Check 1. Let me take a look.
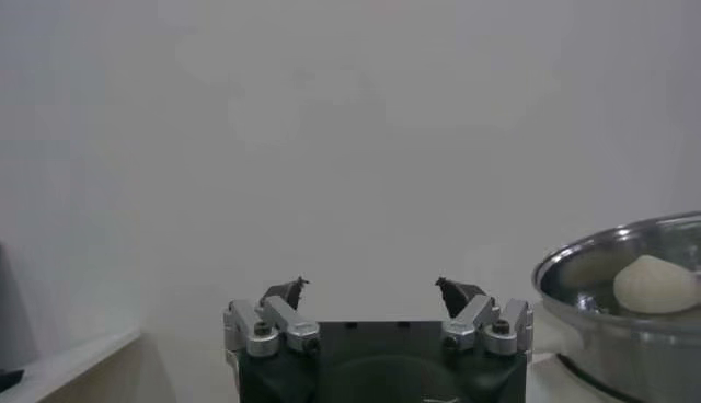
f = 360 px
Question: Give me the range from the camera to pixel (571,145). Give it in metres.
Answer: Looks like 0.627 meters.

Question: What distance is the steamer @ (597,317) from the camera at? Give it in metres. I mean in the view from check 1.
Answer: 0.291 meters or so.

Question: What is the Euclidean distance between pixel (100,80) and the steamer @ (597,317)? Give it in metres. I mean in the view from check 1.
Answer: Roughly 0.808 meters in a straight line.

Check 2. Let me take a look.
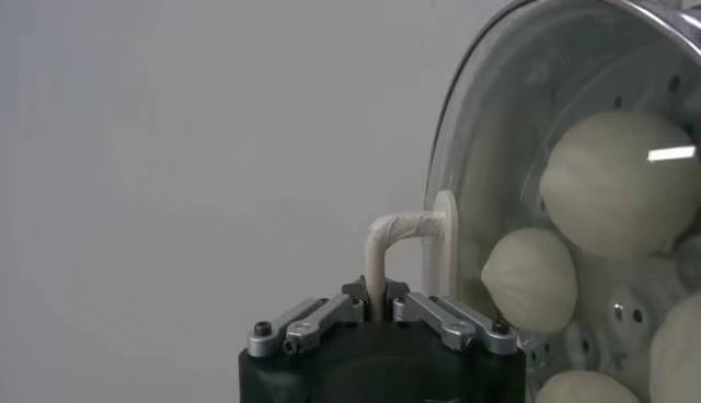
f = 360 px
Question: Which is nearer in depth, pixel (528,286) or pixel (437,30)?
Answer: It looks like pixel (528,286) is nearer.

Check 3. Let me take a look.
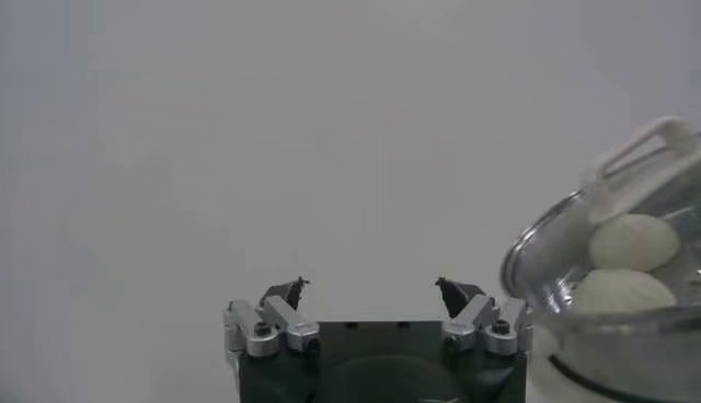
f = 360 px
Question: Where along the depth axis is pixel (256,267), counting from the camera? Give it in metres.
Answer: 0.635 meters from the camera.

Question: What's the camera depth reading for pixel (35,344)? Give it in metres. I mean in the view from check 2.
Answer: Pixel (35,344) sits about 0.468 meters away.

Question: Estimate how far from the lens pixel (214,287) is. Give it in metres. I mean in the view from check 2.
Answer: Approximately 0.484 meters.

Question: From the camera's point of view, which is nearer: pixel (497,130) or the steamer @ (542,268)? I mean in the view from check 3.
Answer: the steamer @ (542,268)

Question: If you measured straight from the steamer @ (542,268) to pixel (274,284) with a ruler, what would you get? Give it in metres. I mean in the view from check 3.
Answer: Somewhere around 0.428 meters.

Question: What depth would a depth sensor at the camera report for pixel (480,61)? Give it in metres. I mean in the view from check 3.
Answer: About 0.594 meters.

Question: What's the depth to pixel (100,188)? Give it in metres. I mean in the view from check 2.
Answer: Pixel (100,188) sits about 0.465 meters away.

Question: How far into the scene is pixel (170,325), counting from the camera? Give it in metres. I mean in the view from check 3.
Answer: About 0.646 meters from the camera.

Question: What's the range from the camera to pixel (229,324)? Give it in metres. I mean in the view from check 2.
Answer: Roughly 0.488 meters from the viewpoint.

